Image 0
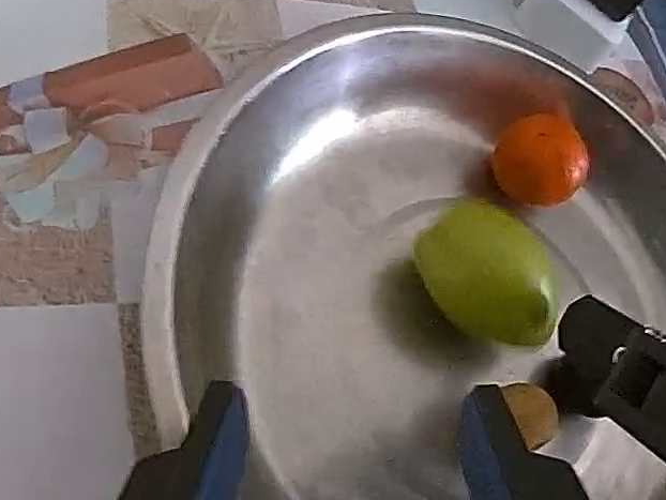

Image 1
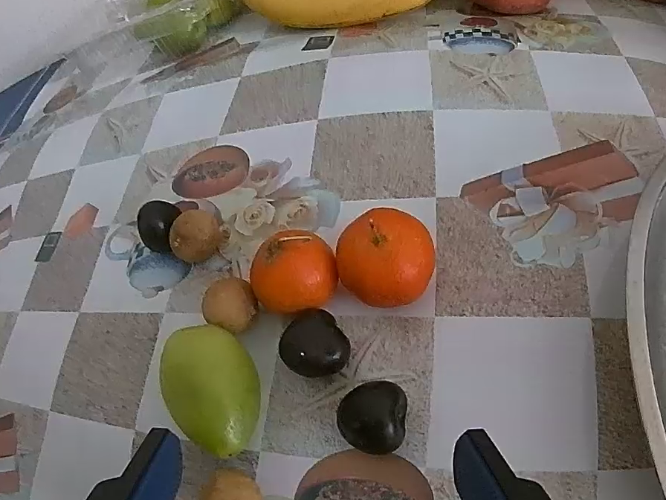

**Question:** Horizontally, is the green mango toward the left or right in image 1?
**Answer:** left

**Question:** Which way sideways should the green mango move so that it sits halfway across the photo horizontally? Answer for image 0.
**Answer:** left

